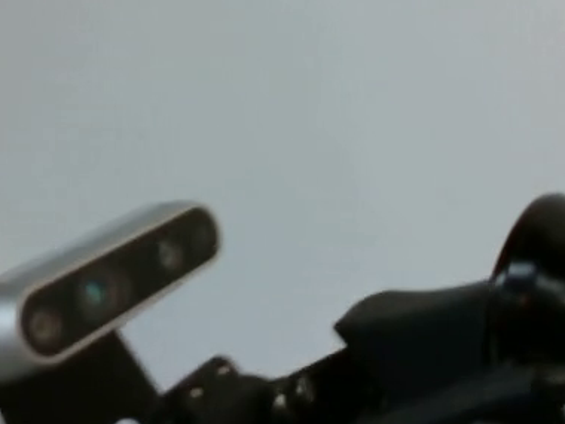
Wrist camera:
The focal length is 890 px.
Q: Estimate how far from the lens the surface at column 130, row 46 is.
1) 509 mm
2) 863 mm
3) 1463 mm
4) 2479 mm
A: 2
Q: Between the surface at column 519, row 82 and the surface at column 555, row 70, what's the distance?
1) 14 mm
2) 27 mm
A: 2
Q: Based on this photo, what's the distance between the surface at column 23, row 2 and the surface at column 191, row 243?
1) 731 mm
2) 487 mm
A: 1
